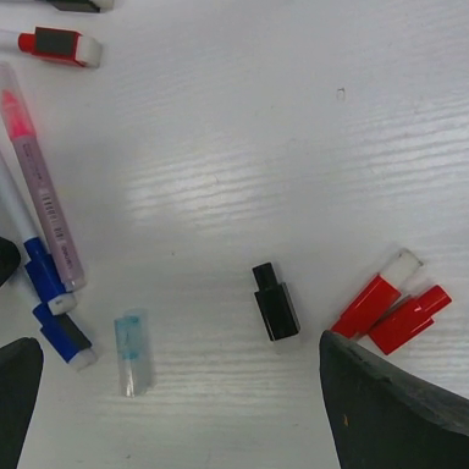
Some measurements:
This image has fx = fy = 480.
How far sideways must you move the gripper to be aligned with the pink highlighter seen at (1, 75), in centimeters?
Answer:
9.1 centimeters to the left
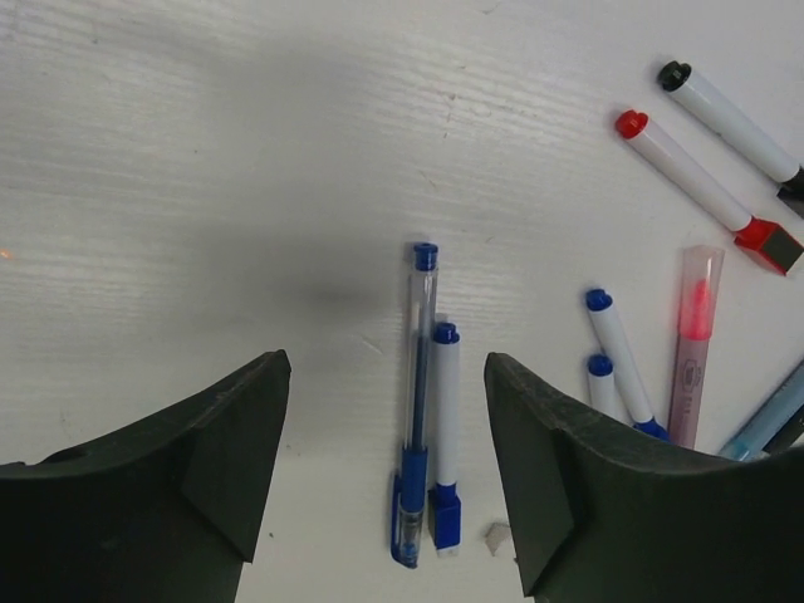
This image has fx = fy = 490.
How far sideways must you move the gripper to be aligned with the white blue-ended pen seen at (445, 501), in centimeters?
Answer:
2.3 centimeters to the right
